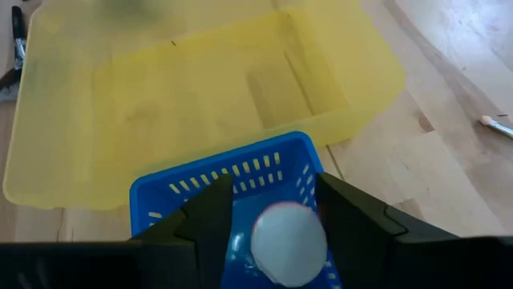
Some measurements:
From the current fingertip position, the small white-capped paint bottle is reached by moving two millimetres right, nine millimetres down and twenty-one millimetres back.
